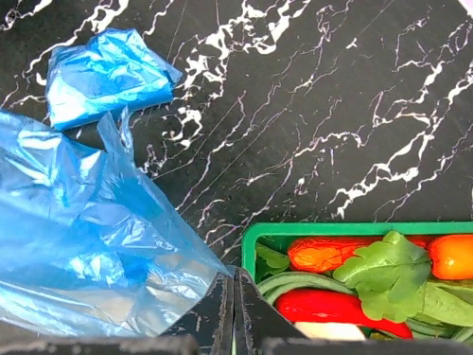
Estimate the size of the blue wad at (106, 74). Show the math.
True span ≈ 11.0 cm
Edge pixels: (47, 92), (162, 58)
Span in the image = √((162 - 47)² + (92 - 58)²) = 120 px
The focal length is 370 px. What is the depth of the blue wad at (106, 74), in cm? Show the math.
Distance = focal length · true span / span in the image = 370 · 11.0 / 120 = 33.9 cm
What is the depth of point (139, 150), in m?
0.39
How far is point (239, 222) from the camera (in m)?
0.40
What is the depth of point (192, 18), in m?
0.39
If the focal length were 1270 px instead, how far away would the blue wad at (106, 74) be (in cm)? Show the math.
Distance = focal length · true span / span in the image = 1270 · 11.0 / 120 = 116.4 cm
